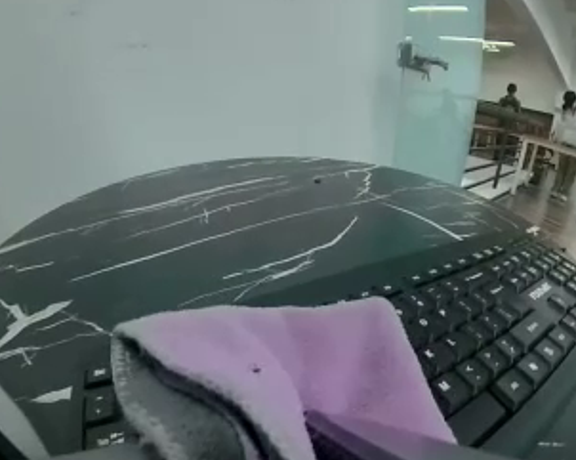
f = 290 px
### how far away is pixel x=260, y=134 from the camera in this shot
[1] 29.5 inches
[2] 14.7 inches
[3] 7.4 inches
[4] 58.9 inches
1

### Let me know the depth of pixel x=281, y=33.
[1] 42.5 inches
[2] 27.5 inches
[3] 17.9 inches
2

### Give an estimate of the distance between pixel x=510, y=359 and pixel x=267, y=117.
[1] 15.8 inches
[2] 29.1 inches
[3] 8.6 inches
2

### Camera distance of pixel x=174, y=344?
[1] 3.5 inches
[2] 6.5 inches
1

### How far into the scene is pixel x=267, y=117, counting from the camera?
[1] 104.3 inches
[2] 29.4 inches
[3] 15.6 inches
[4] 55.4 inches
2

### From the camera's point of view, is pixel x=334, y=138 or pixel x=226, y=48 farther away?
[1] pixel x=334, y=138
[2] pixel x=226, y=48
1

